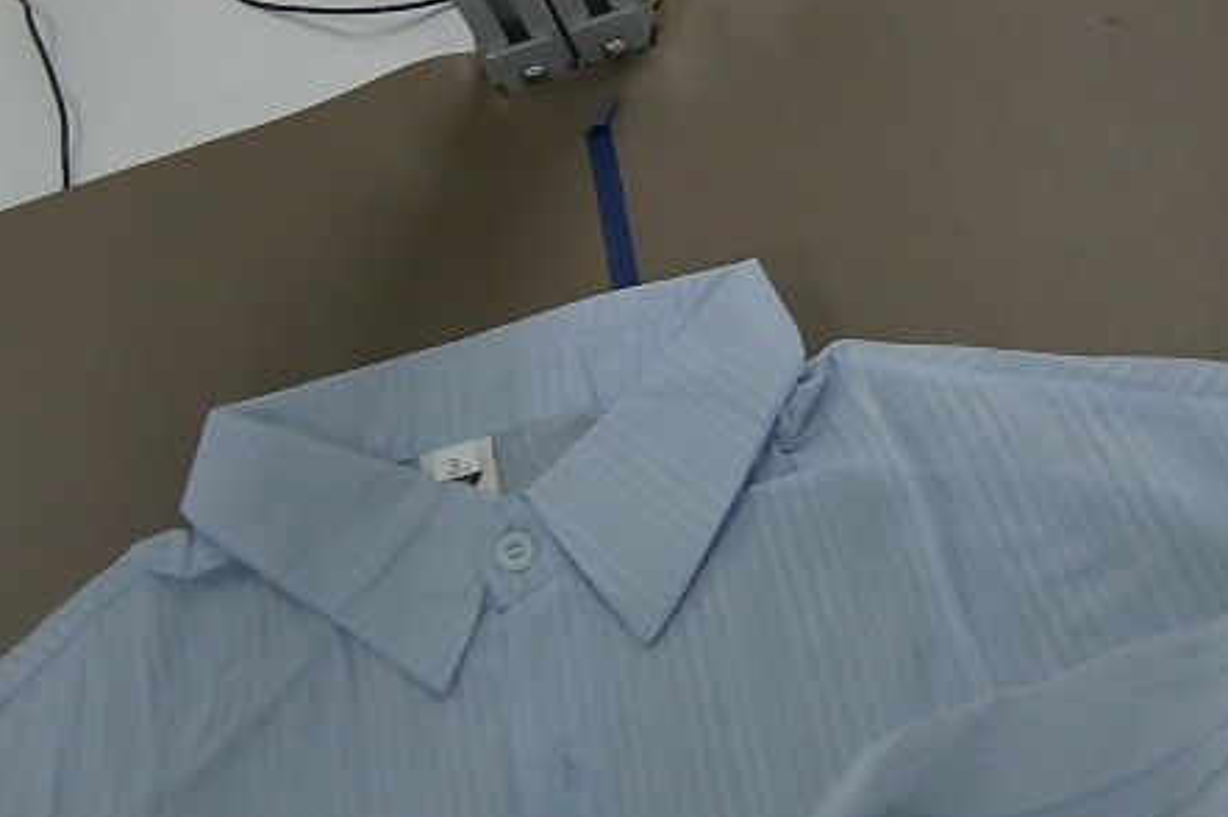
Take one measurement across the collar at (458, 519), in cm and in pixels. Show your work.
Physical size ≈ 17.1 cm
Opposite edges: (264, 577), (770, 426)
Size in the image = √((770 - 264)² + (577 - 426)²) = 528 px
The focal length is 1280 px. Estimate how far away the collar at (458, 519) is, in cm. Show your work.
Depth = focal length · physical size / size in the image = 1280 · 17.1 / 528 = 41.5 cm
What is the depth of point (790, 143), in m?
0.452
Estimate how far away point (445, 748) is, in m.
0.375
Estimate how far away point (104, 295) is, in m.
0.503
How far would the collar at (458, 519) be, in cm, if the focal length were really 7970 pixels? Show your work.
Depth = focal length · physical size / size in the image = 7970 · 17.1 / 528 = 258.1 cm
